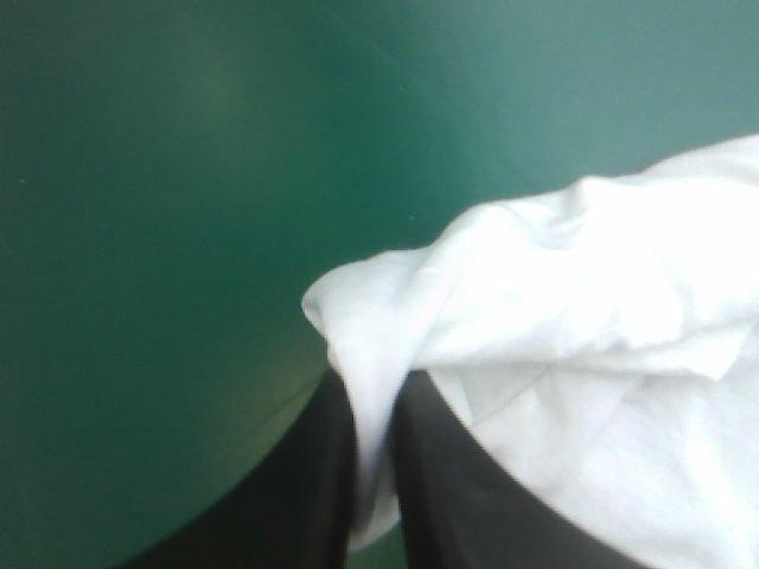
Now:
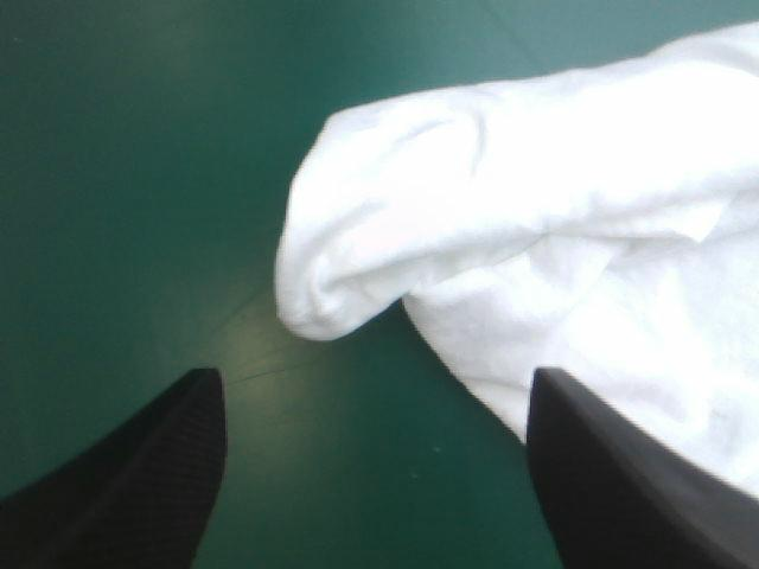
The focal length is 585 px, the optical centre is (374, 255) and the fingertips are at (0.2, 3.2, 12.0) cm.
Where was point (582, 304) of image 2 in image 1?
[596, 444]
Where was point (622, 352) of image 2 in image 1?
[646, 502]
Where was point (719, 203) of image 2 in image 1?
[738, 333]
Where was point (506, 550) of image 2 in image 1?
out of view
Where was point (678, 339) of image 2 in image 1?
[712, 484]
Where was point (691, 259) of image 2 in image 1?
[719, 389]
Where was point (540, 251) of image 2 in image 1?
[546, 386]
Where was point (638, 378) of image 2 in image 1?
[668, 531]
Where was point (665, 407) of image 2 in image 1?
[704, 562]
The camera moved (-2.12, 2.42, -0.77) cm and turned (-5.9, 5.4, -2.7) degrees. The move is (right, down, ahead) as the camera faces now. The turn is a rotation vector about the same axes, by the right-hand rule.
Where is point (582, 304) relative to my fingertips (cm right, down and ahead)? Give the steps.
Match in image 1: (596, 444)
Lens distortion: small
Corrected for the turn = (596, 444) rotated by (5.9, -5.4, 2.7) degrees = (523, 383)
Shift in y = 383 − 304 = 79 px
Pixels from centre = 383 − 255 = 128 px
Depth = (focal length × move down − pixels from centre × move ahead) ÷ shift = (585 × 2.42 − 128 × (-0.77)) ÷ 79 = (1415.7 − (-98.56)) ÷ 79 = 1514.26 ÷ 79 = 19.2 cm
Right of the camera = (x − centre x) × depth ÷ focal length = (582 − 374) × 19.2 ÷ 585 = 6.8 cm
Down from the camera = (y − centre y) × depth ÷ focal length = (304 − 255) × 19.2 ÷ 585 = 1.6 cm
From the fingertips = (right, down, depth) − fingertips = (6.8, 1.6, 19.2) − (0.2, 3.2, 12.0) = (6.6, -1.6, 7.2) cm
Would closing now pinch that exact spot? no
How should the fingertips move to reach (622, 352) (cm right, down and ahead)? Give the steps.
Match in image 1: (646, 502)
Lens distortion: small
Corrected for the turn = (646, 502) rotated by (5.9, -5.4, 2.7) degrees = (564, 436)
Shift in y = 436 − 352 = 84 px
Pixels from centre = 436 − 255 = 181 px
Depth = (focal length × move down − pixels from centre × move ahead) ÷ shift = (585 × 2.42 − 181 × (-0.77)) ÷ 84 = (1415.7 − (-139.37)) ÷ 84 = 1555.07 ÷ 84 = 18.5 cm
Right of the camera = (x − centre x) × depth ÷ focal length = (622 − 374) × 18.5 ÷ 585 = 7.8 cm
Down from the camera = (y − centre y) × depth ÷ focal length = (352 − 255) × 18.5 ÷ 585 = 3.1 cm
From the fingertips = (right, down, depth) − fingertips = (7.8, 3.1, 18.5) − (0.2, 3.2, 12.0) = (7.6, -0.1, 6.5) cm
Would closing now pinch that exact spot? no
